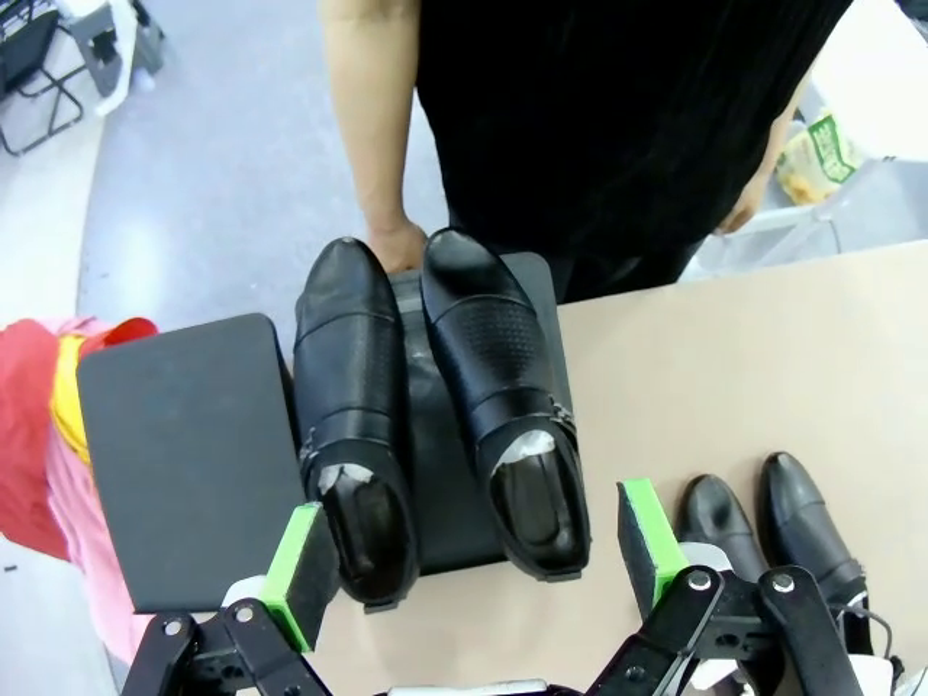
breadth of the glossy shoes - 6.9 centimeters
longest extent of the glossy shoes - 26.4 centimeters
